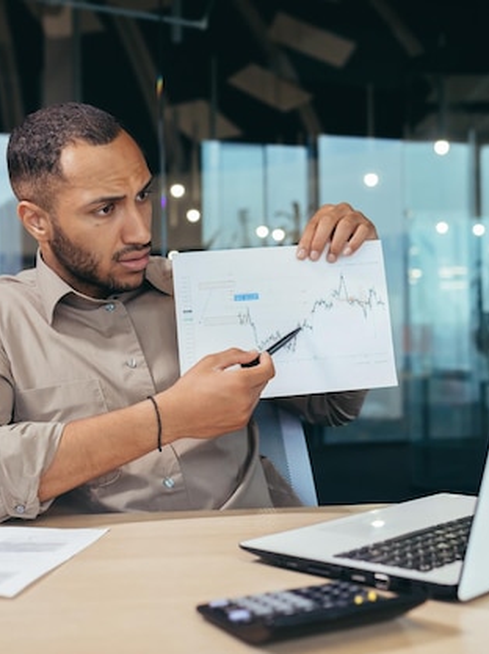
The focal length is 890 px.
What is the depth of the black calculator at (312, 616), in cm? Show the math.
Endpoints: (215, 627), (423, 592)
Real span ≈ 18.8 cm
Apparent span = √((423 - 215)² + (627 - 592)²) = 211 px
Distance = focal length × real span / apparent span = 890 × 18.8 / 211 = 79.3 cm
